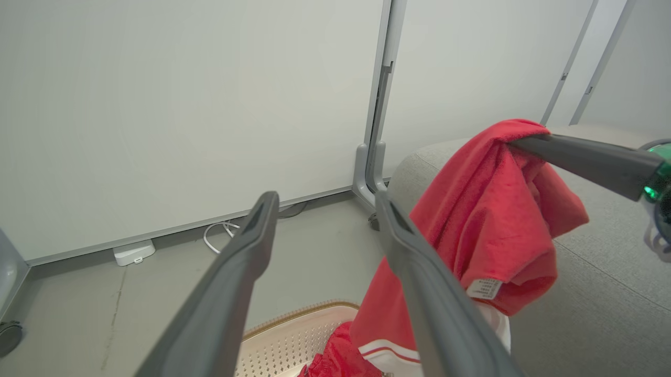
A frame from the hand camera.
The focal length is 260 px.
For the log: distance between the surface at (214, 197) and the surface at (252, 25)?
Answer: 0.446 meters
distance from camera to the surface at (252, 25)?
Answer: 0.555 meters
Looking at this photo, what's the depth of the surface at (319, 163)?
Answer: 0.822 meters
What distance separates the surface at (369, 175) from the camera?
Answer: 0.971 meters
